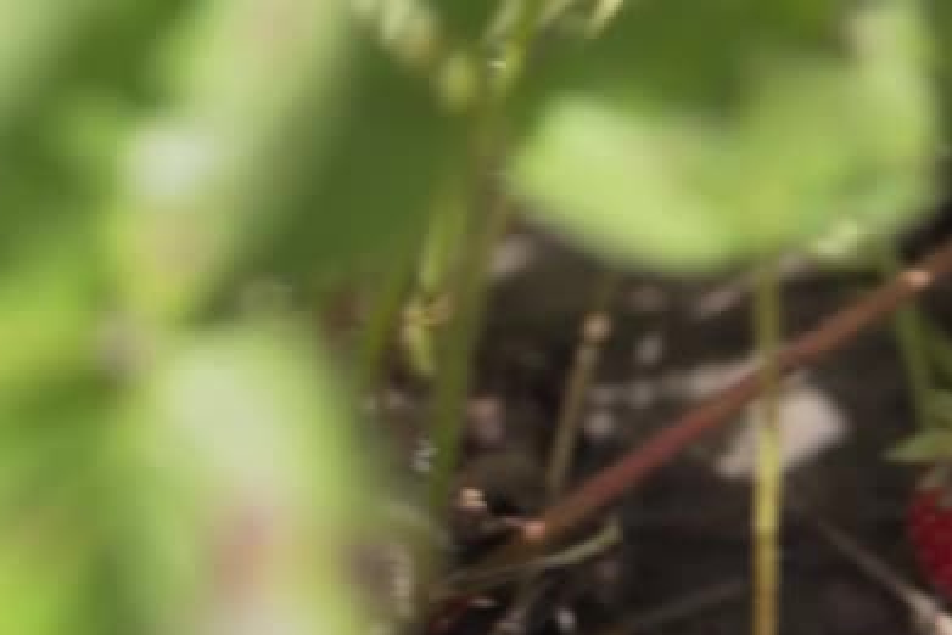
Judging from the image, how far is pixel (544, 473) from the green stem at (911, 346)? No need to be exact. Answer: The Euclidean distance from pixel (544, 473) to the green stem at (911, 346) measures 66 mm.
Would pixel (225, 139) be farther from the viewpoint than the green stem at (911, 346)? (yes/no) Answer: No
How far is pixel (544, 473) from me, looking through this camera? No need to be exact. Answer: The range from the camera to pixel (544, 473) is 659 mm.
how far is pixel (69, 52) from pixel (527, 324) in real life
No need to be exact. Answer: The distance separating pixel (527, 324) and pixel (69, 52) is roughly 278 mm.
Which object has the greater depth, pixel (527, 324) or pixel (69, 52)? Answer: From the camera's viewpoint, the farther of pixel (527, 324) and pixel (69, 52) is pixel (527, 324).
